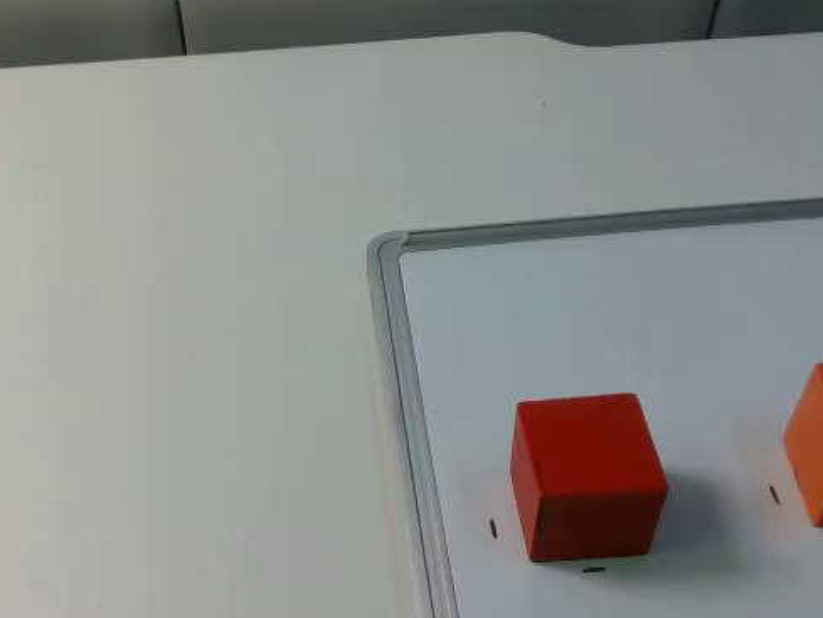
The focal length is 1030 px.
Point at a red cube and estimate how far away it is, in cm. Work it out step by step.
Position in the image: (586, 475)
Opposite edges: (582, 396), (595, 558)
Span in pixels = sqrt((595 - 582)^2 + (558 - 396)^2) = 163 px
Physical span ≈ 6.9 cm
Depth = focal length * physical span / span in pixels = 1030 * 6.9 / 163 = 43.6 cm
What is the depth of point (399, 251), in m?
0.590
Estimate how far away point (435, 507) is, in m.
0.471
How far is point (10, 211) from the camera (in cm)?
64.8
